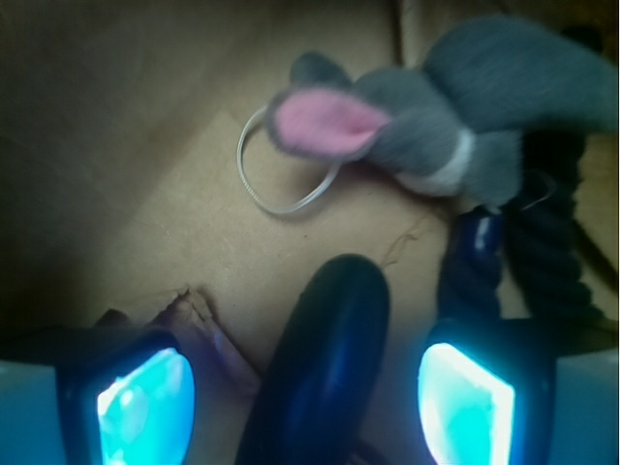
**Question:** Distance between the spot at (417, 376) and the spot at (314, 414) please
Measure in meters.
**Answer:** 0.044 m

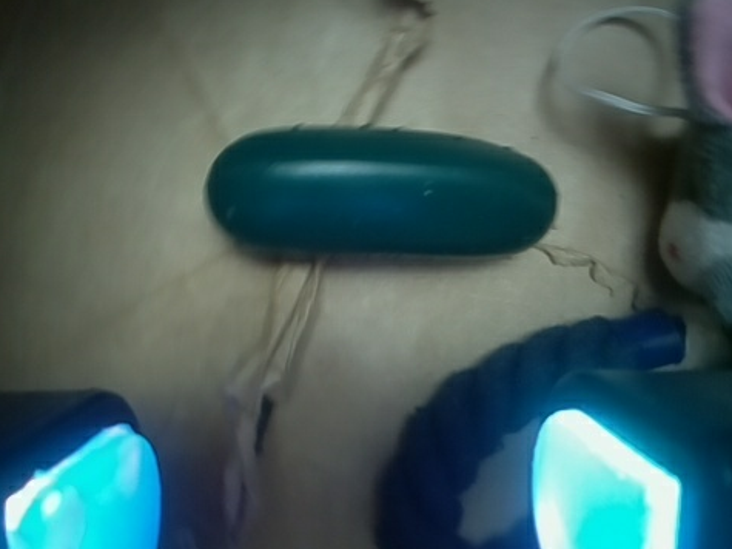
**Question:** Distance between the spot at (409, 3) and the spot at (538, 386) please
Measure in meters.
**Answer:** 0.091 m

